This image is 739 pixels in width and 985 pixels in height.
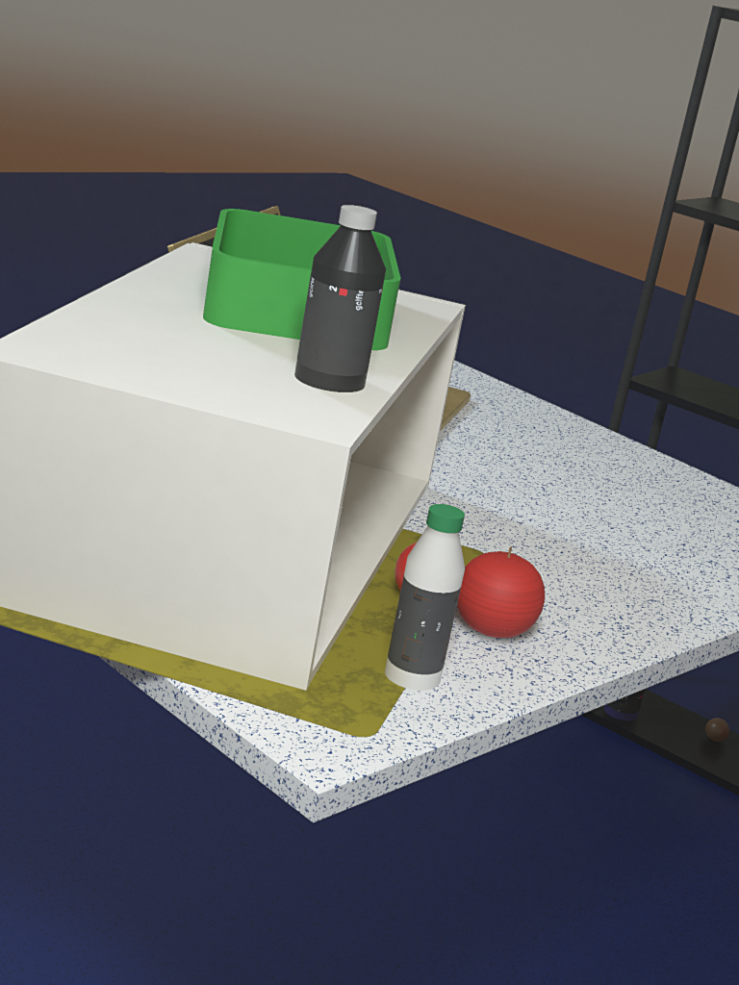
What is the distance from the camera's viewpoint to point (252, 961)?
2004 millimetres

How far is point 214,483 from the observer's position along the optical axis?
3.926ft

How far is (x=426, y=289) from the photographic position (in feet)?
18.466

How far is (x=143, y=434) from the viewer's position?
3.926 ft

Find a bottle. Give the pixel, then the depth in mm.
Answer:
(427, 602), 1241 mm

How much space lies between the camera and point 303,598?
121.2 cm

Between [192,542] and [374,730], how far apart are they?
0.689ft

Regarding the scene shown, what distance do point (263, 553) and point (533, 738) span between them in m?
1.568

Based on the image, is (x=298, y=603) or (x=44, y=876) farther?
(x=44, y=876)

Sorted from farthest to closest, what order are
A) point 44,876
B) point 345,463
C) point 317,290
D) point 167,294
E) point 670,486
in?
point 44,876
point 670,486
point 167,294
point 317,290
point 345,463

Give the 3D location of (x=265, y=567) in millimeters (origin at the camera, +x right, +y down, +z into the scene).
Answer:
(-84, 60, 1210)

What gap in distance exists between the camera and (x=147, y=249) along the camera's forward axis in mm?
5448

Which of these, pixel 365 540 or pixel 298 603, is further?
pixel 365 540

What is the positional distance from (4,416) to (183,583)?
19.7 centimetres

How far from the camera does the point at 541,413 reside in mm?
2051

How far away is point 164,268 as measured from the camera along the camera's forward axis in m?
1.561

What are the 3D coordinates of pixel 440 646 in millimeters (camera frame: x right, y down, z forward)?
(59, 129, 1262)

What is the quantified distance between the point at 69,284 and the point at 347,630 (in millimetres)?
3714
